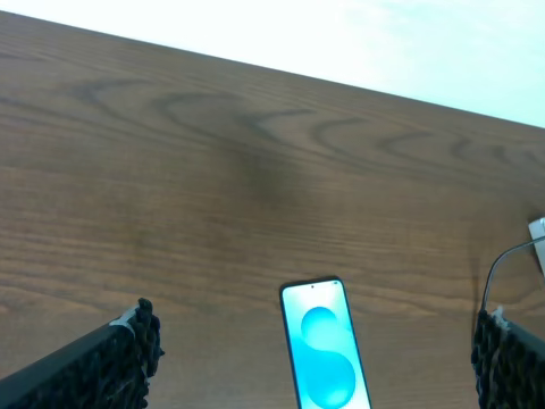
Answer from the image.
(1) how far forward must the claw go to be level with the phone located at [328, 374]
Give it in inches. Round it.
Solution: 8 inches from the fingertips.
